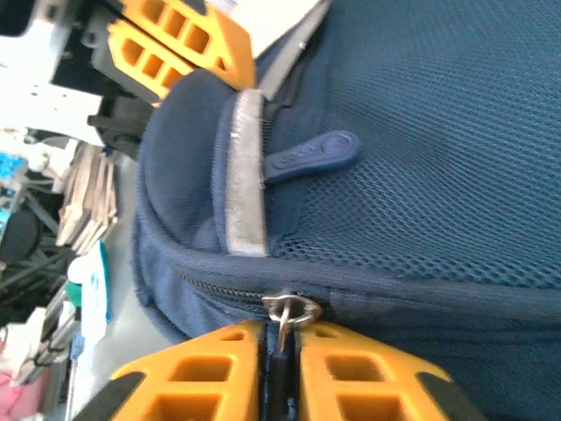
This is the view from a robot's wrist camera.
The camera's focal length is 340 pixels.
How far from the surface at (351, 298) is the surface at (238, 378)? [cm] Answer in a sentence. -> A string stretched from the surface at (238, 378) to the surface at (351, 298) would measure 3.4 cm.
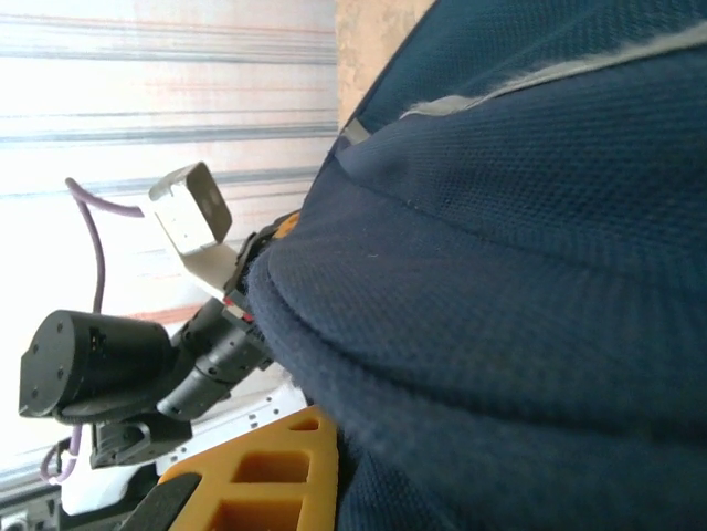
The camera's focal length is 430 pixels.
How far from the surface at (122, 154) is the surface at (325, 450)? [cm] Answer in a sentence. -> A string stretched from the surface at (325, 450) to the surface at (122, 154) would measure 69.2 cm.
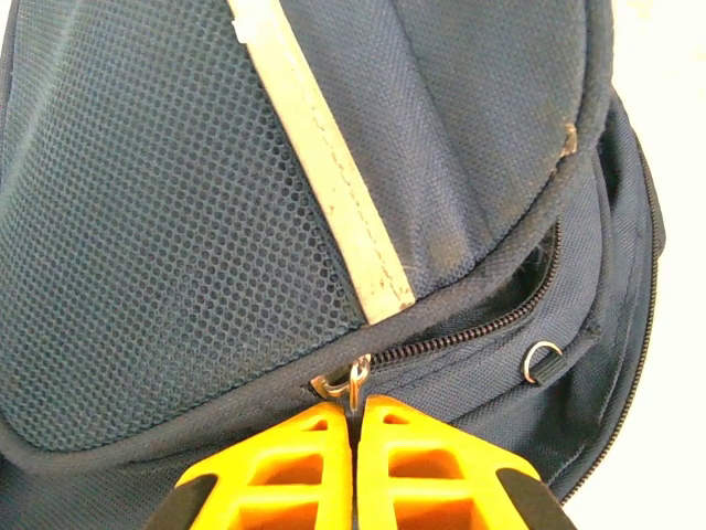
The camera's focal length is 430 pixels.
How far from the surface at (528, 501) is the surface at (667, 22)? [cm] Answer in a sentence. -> A string stretched from the surface at (667, 22) to the surface at (528, 501) would measure 47.4 cm.
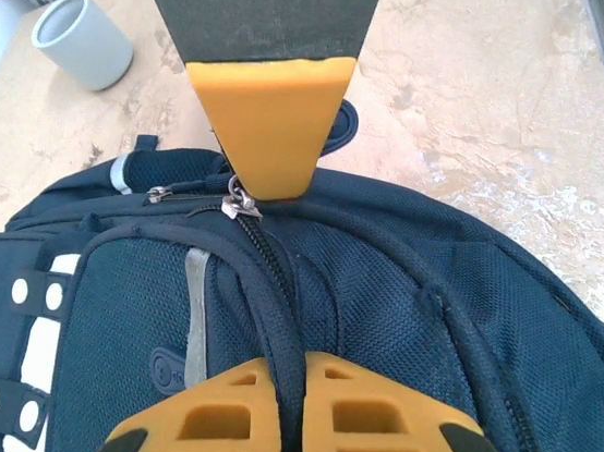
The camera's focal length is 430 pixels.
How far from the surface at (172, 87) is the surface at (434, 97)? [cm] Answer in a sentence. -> A string stretched from the surface at (434, 97) to the surface at (172, 87) would measure 25.9 cm.
